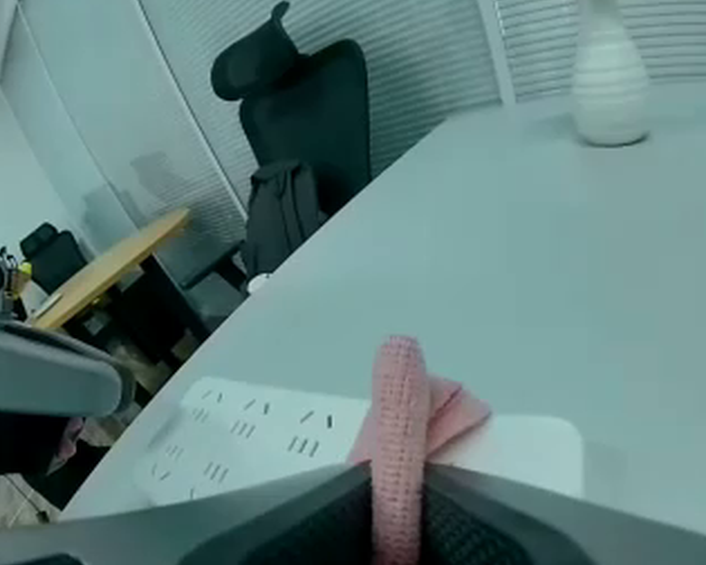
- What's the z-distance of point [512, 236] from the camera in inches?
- 10.2 in
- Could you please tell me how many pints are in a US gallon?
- Eight pints
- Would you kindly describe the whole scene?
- The view is tilted and shows an office with a pale table, on which there are a white power strip and a white vase. A gripper at the bottom holds a pink textured fabric item over the power strip. Behind the table are a black office chair with a dark garment or bag on it, a wooden-topped desk and glass partitions with blinds.
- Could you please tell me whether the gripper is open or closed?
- Mostly closed, around an object
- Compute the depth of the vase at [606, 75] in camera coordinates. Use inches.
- 11.2 in
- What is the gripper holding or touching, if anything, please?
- A pink knitted or woven fabric item
